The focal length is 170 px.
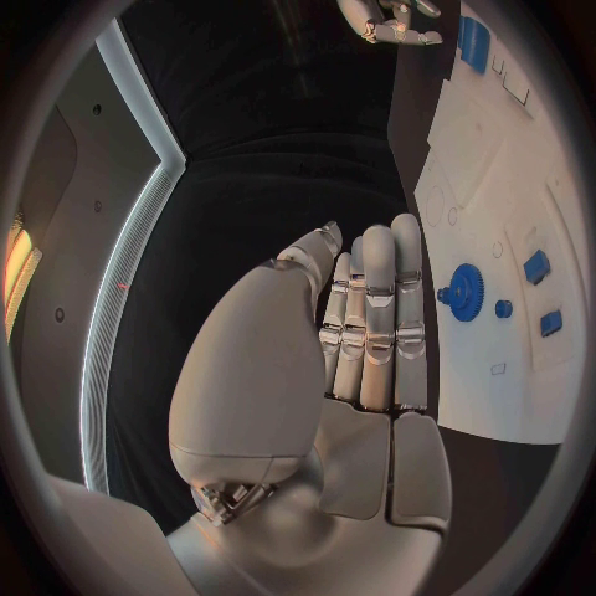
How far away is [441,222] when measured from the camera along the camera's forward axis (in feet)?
0.708

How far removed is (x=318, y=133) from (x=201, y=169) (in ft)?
2.979

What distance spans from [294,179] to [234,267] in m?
0.467

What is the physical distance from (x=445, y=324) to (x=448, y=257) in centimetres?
8.6

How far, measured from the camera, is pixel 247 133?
946mm

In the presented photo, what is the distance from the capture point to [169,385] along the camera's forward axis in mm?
635

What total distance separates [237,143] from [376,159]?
3.248 ft

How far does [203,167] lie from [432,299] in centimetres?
153.8

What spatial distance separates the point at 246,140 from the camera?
3.256 ft

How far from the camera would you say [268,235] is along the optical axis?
27.90 inches

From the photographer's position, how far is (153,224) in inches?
38.82

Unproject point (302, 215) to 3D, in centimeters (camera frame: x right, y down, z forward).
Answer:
(1.1, -29.1, 70.6)

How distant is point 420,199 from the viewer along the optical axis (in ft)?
0.958

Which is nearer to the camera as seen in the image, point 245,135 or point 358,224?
point 358,224

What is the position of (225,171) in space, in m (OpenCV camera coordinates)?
(-0.497, -0.673, 0.937)

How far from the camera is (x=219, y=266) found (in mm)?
723

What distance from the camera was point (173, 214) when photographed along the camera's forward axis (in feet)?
3.163

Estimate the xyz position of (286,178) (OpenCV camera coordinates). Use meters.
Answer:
(-0.072, -0.501, 0.792)

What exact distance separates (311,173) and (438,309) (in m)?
0.780

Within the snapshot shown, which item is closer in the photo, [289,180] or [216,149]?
[289,180]
